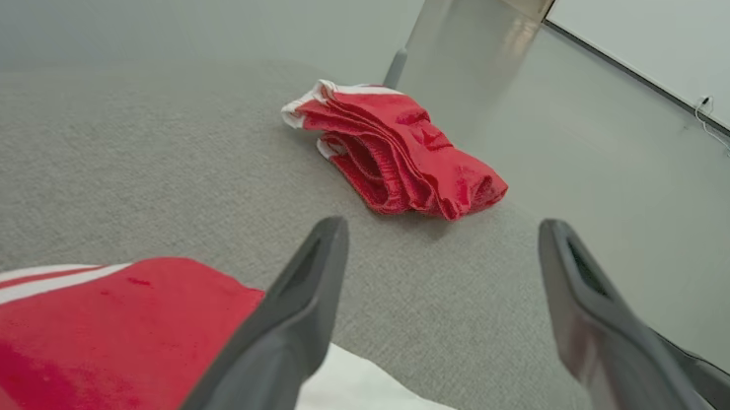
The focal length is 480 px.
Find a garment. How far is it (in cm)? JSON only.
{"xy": [407, 171], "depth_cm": 35.0}
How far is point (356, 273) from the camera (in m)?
0.30
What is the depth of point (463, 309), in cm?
32.3
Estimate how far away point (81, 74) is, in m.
0.36
